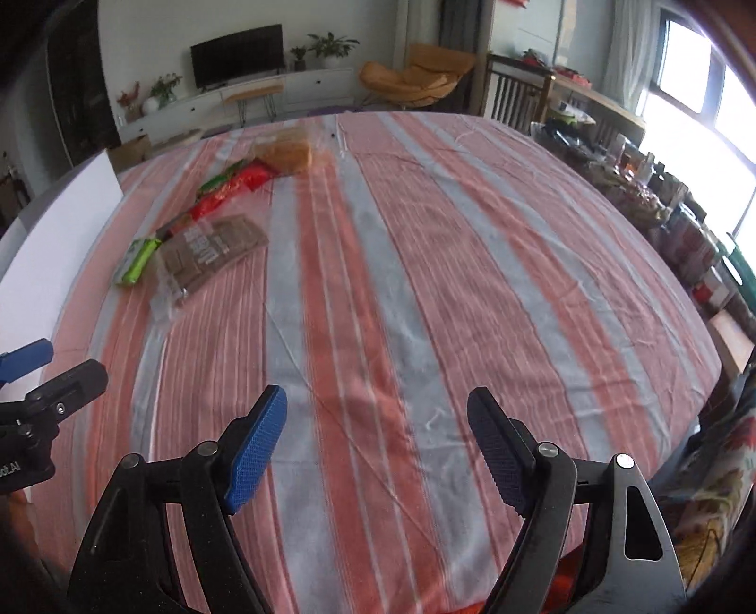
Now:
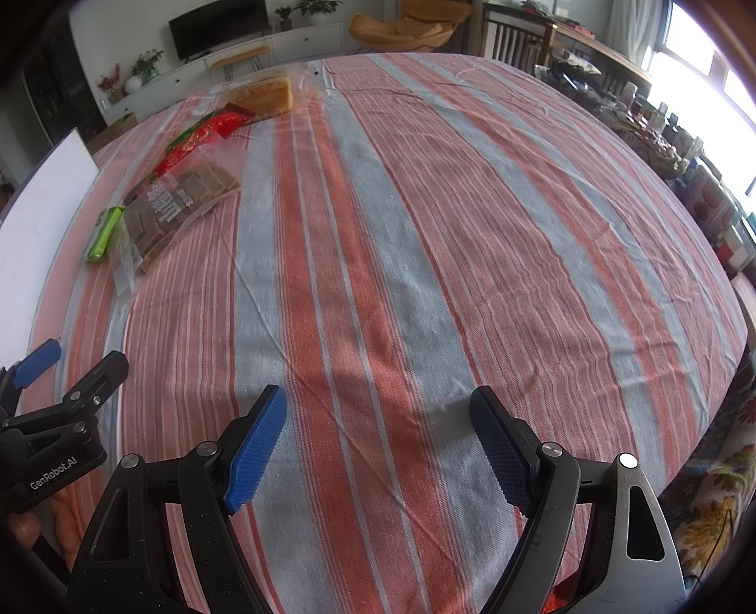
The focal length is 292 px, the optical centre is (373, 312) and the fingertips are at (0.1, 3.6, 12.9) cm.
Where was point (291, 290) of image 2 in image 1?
[313, 333]
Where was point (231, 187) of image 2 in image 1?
[262, 241]
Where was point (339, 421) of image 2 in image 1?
[348, 434]
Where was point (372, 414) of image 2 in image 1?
[374, 429]
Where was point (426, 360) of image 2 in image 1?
[415, 391]
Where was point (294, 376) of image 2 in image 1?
[315, 399]
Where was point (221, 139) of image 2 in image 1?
[249, 192]
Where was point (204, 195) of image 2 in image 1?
[238, 245]
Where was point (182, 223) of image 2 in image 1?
[219, 266]
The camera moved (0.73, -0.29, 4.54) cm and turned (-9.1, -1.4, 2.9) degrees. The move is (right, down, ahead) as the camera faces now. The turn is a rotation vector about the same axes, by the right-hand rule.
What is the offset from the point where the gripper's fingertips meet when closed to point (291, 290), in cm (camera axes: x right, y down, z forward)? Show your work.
Same point in image 1: (313, 333)
Lens distortion: small
Without the rotation = (313, 333) rotated by (9.1, 1.4, -2.9) degrees = (320, 289)
Parallax in x = 320 − 291 = 29 px
Pixels from centre = 320 − 373 = -53 px
Depth = (focal length × move right − pixels from centre × move ahead) / parallax = (292 × 0.73 − (-53) × 4.54) / 29 = (213.16 − (-240.62)) / 29 = 453.78 / 29 = 15.6 cm
Right of the camera = (x − centre x) × depth / focal length = (291 − 373) × 15.6 / 292 = -4.4 cm
Down from the camera = (y − centre y) × depth / focal length = (290 − 312) × 15.6 / 292 = -1.2 cm
Offset = (right, down, depth) − fingertips = (-4.4, -1.2, 15.6) − (0.1, 3.6, 12.9) = (-4.5, -4.8, 2.7) cm
Between the fingers? no
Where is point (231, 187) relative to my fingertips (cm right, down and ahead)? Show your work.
Same point in image 1: (262, 241)
Lens distortion: too large to triangulate
Estimated depth ≈ 17.7 cm
Right of the camera ≈ -10.1 cm
Down from the camera ≈ -8.9 cm
Offset = (right, down, depth) − fingertips = (-10.1, -8.9, 17.7) − (0.1, 3.6, 12.9) = (-10.2, -12.5, 4.8) cm
Between the fingers? no
